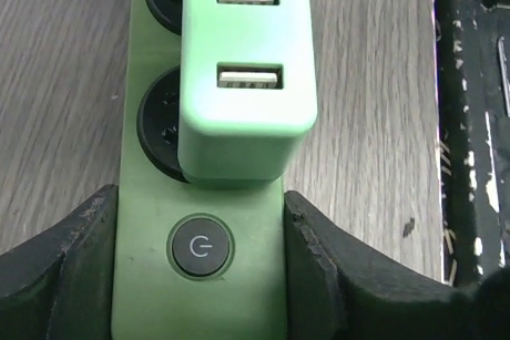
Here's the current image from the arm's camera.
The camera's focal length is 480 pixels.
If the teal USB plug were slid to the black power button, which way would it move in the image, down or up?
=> Down
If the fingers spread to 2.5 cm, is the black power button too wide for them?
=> No
